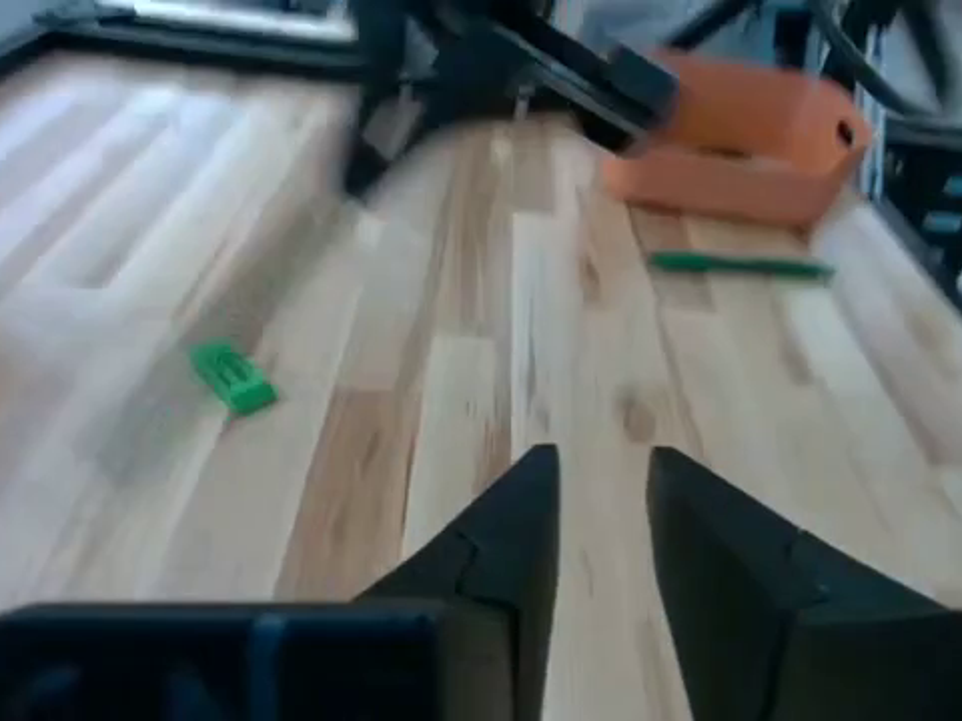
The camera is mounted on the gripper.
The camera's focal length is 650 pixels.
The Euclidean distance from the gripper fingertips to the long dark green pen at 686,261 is 354 millimetres.
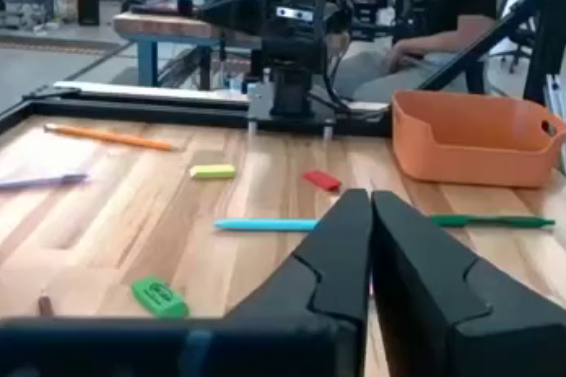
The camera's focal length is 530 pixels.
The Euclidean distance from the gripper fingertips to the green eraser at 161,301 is 312 millimetres.
